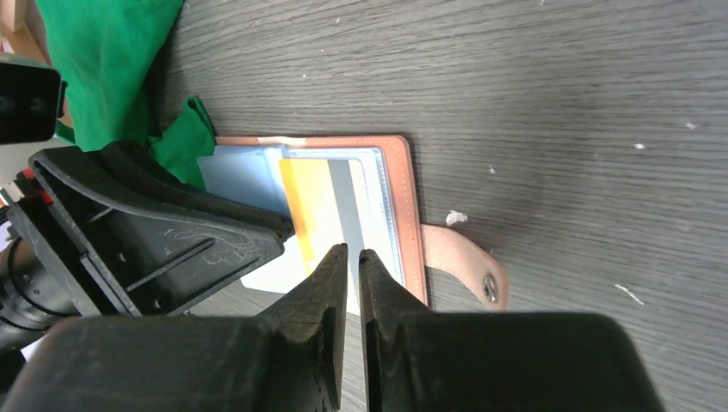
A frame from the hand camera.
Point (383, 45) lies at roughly 14 cm from the camera.
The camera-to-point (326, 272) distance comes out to 11 cm.
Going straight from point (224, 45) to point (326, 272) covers 16 cm.
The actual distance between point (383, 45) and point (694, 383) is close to 16 cm.
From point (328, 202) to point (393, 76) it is 7 cm.
